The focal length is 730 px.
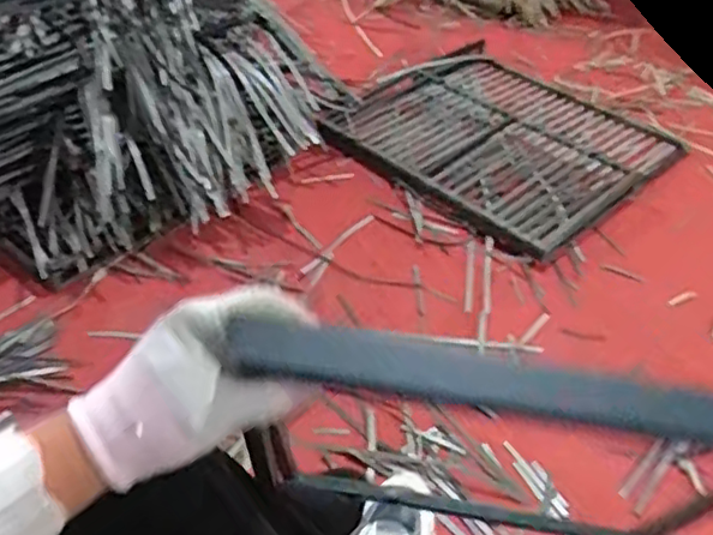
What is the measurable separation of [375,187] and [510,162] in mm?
316

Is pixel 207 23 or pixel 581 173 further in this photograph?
pixel 581 173

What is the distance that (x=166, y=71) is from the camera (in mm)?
1235

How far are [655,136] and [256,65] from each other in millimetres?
995

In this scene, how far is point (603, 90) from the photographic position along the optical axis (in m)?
1.966

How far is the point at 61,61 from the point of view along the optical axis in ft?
3.736

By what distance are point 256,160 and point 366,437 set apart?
561 mm

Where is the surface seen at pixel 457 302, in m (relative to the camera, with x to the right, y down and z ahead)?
(0.183, 0.064, 1.311)

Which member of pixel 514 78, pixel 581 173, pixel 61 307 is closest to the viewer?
pixel 61 307

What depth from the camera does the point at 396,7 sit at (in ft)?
7.975

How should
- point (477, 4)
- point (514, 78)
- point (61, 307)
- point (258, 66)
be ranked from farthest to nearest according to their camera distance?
1. point (477, 4)
2. point (514, 78)
3. point (258, 66)
4. point (61, 307)

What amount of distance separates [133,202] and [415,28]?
4.325 ft

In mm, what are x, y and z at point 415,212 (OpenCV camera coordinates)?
(122, -112, 1487)

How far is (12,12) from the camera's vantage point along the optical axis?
1091 millimetres

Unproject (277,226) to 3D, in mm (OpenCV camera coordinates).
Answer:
(-155, -82, 1432)

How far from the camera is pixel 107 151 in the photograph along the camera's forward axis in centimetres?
121.6

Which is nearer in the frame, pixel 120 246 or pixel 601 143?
pixel 120 246

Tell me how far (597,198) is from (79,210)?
102.7cm

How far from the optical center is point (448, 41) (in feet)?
7.199

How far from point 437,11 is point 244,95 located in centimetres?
117.3

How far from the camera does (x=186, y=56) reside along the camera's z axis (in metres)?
1.272

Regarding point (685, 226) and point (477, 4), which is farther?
point (477, 4)

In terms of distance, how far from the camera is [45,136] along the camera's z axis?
3.985ft
